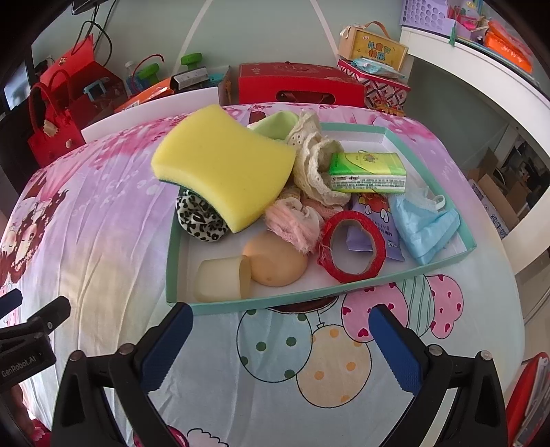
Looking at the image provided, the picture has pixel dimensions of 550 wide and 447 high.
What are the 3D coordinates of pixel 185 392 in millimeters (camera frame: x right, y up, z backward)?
(-68, -109, -115)

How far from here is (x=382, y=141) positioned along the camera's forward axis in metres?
0.286

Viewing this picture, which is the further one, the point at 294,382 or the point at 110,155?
the point at 110,155

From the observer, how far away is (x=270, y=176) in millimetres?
138

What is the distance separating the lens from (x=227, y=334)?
0.470 feet

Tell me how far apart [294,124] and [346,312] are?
0.171m

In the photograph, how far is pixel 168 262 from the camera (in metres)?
0.140

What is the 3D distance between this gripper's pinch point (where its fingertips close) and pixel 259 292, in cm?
3.4

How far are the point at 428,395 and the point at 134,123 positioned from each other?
59.9cm

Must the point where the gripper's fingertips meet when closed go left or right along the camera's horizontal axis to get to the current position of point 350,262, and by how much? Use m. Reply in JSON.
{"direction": "right", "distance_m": 0.060}

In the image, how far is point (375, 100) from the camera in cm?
49.4

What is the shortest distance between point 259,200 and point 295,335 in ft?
0.325

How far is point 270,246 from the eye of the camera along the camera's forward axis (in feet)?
0.533

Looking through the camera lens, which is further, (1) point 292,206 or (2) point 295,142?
(2) point 295,142

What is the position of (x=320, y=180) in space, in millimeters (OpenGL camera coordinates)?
(30, 45, -149)

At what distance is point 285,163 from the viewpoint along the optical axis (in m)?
0.142

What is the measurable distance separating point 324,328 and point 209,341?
87mm

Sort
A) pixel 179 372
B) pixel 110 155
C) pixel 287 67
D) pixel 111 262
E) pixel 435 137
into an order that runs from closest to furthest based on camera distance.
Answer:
pixel 179 372 < pixel 111 262 < pixel 110 155 < pixel 435 137 < pixel 287 67

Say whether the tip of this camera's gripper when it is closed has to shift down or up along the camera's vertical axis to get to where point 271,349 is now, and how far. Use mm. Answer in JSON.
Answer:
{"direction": "down", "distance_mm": 41}

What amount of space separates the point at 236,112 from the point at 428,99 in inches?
36.24

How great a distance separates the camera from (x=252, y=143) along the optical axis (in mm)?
139

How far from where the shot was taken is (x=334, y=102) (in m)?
0.445

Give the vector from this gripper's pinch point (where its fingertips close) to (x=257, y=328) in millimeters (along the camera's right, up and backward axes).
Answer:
(-17, -27, -18)

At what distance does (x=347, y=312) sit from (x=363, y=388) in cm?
6.3

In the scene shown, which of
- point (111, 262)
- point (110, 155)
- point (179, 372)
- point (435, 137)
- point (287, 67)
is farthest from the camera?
point (287, 67)

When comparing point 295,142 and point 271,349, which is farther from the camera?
point 295,142

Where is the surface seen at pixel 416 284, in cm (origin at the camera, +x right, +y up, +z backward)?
(12.8, -3.9, -16.4)
